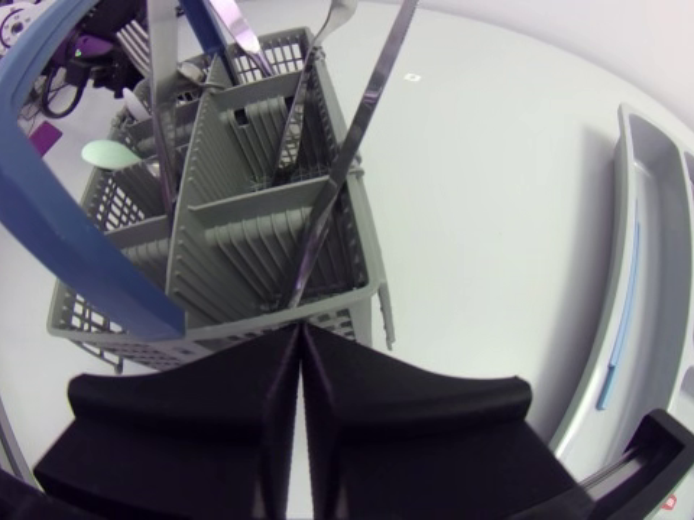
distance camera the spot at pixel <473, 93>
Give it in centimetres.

~32.3 centimetres

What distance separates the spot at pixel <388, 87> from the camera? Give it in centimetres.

~34.1 centimetres

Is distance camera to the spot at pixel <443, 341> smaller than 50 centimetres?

Yes

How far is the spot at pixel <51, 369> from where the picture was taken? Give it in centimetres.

~21.1 centimetres

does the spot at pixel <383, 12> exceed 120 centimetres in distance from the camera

No

